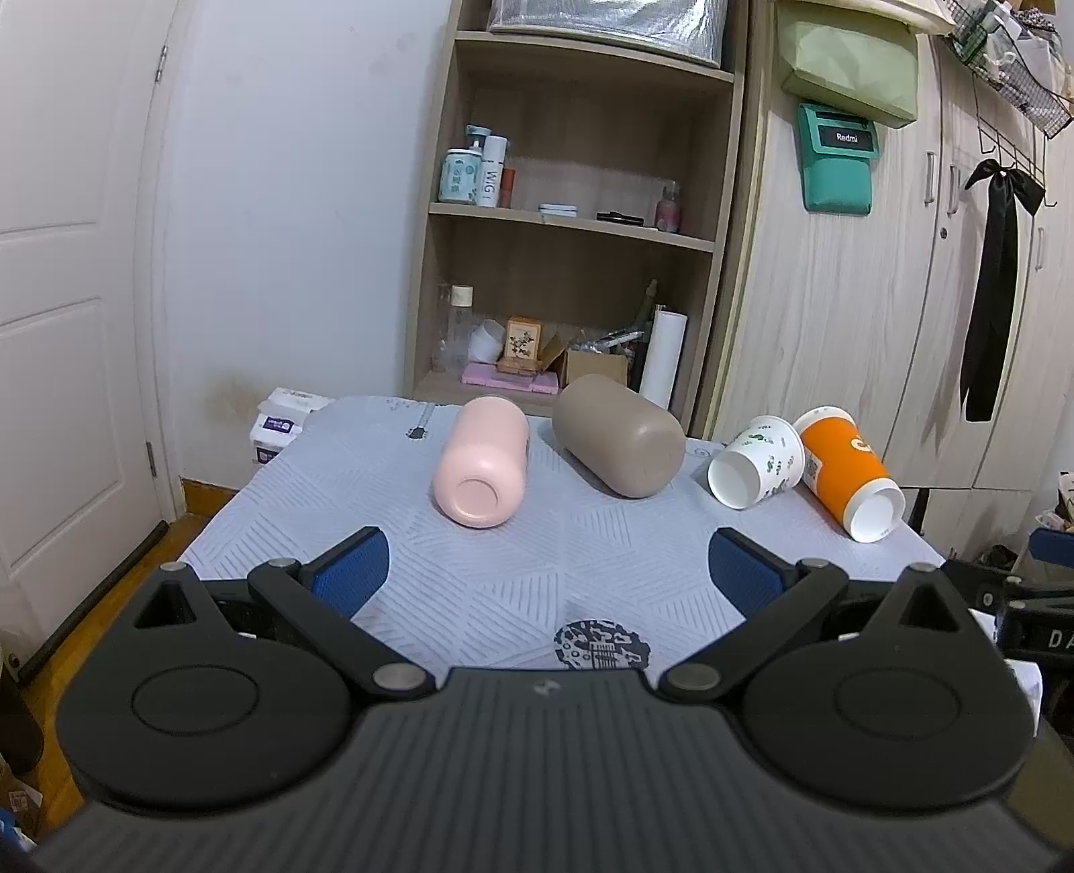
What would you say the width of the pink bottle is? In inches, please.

2

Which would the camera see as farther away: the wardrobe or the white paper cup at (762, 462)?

wardrobe

